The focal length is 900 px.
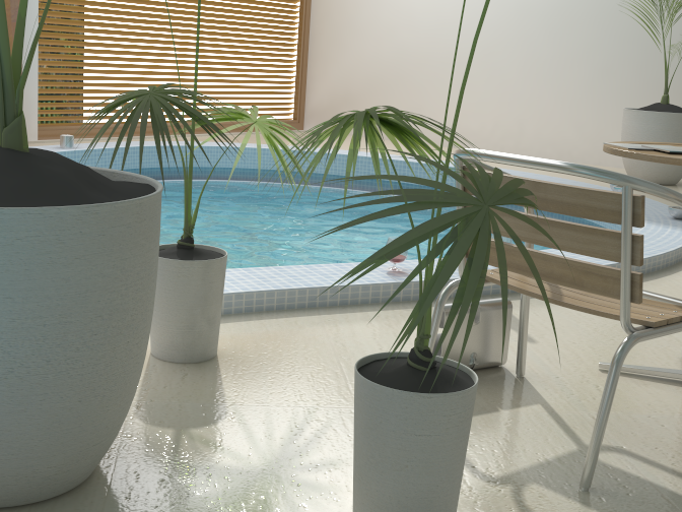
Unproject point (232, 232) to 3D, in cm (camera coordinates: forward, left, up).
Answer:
(611, 74, 16)

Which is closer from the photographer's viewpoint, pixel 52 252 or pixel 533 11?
pixel 52 252

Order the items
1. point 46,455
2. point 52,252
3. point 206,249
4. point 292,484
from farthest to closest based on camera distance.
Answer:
point 206,249 → point 292,484 → point 46,455 → point 52,252

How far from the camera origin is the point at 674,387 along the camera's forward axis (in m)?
2.87

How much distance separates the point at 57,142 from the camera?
8.52 m

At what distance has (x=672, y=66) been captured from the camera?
9056mm

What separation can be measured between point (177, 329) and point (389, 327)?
88 cm

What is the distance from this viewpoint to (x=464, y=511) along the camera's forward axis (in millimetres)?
1968

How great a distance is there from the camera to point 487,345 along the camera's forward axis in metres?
2.86

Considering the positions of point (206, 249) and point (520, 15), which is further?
point (520, 15)

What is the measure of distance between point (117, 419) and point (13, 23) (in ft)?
21.8

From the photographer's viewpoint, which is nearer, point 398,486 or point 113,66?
point 398,486

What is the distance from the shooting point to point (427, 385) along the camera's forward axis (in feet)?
5.82

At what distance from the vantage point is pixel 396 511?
70.3 inches

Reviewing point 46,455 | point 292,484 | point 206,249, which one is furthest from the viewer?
point 206,249

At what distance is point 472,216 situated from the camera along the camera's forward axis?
1432mm

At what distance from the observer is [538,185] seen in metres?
2.22

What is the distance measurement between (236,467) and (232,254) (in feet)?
11.2

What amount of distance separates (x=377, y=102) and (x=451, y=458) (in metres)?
9.66

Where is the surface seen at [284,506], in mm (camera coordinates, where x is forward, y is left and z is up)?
(1918, 120, -529)

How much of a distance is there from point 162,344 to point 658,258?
2793mm

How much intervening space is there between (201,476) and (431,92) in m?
9.10

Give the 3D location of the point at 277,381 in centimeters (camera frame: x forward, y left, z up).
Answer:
(264, 19, -37)
